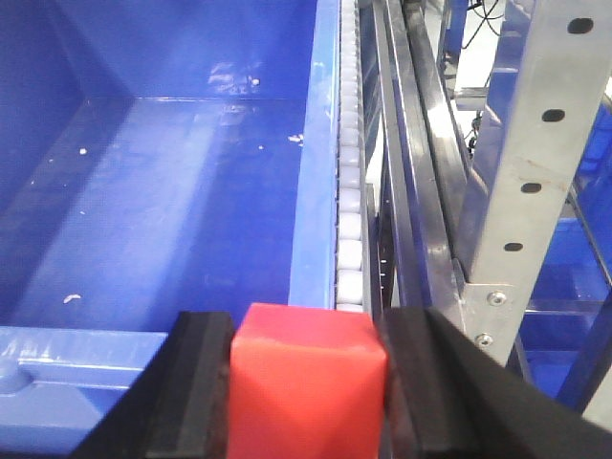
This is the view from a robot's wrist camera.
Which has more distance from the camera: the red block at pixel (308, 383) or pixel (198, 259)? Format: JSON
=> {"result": "pixel (198, 259)"}
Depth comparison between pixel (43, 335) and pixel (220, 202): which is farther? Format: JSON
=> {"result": "pixel (220, 202)"}
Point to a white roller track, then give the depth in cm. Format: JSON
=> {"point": [351, 191], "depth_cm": 51}
